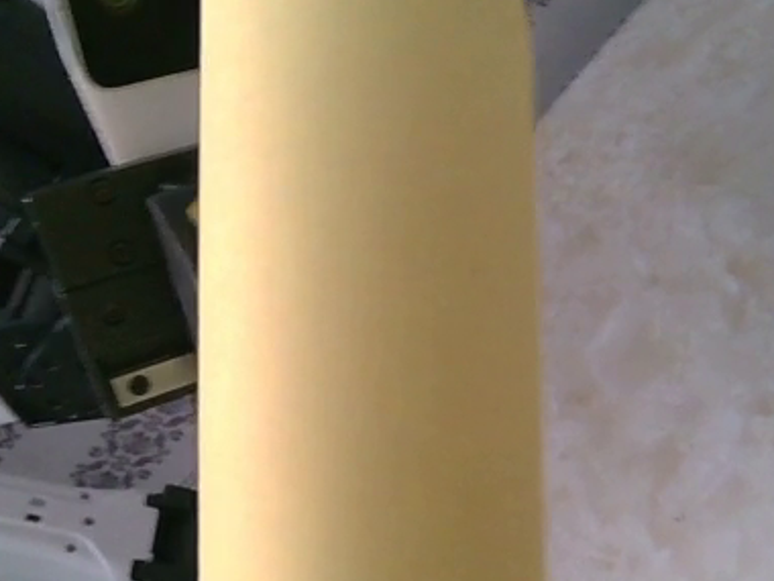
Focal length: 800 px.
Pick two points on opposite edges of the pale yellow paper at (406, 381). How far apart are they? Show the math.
Real size ~ 2.8 cm
Edges: (202, 381), (538, 381)
Size in the image = 538 - 202 = 336 px
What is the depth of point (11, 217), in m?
0.271
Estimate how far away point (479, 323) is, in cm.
6.3
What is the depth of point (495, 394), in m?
0.063
